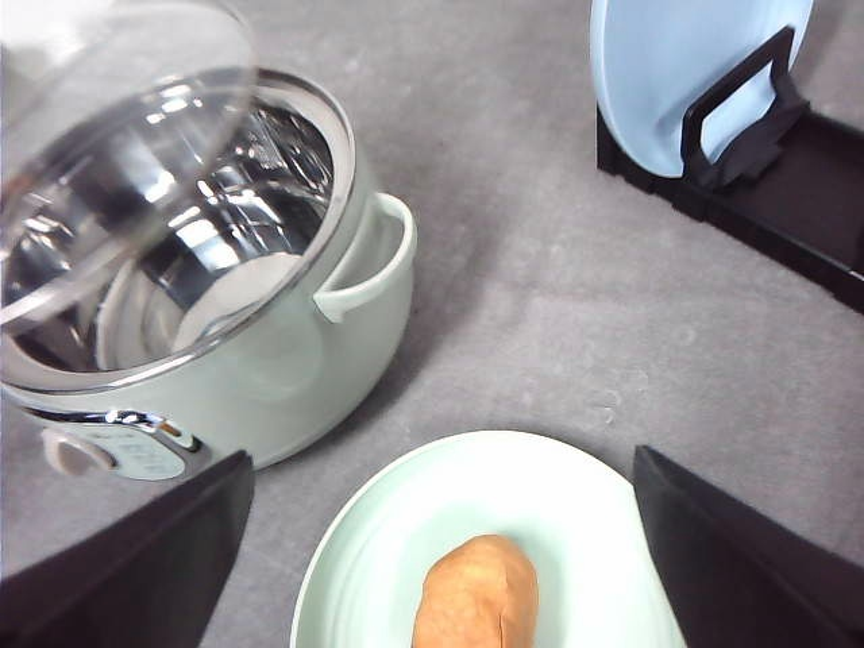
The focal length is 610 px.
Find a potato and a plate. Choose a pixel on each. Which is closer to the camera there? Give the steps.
Potato: at (478, 604), depth ≈ 27.2 cm
Plate: at (532, 489), depth ≈ 34.2 cm
Comparison: 27.2 < 34.2
Closer: potato
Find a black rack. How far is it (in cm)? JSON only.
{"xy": [785, 188], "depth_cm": 41.6}
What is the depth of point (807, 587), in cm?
7.6
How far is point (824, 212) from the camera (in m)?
0.399
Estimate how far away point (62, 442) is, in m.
0.312
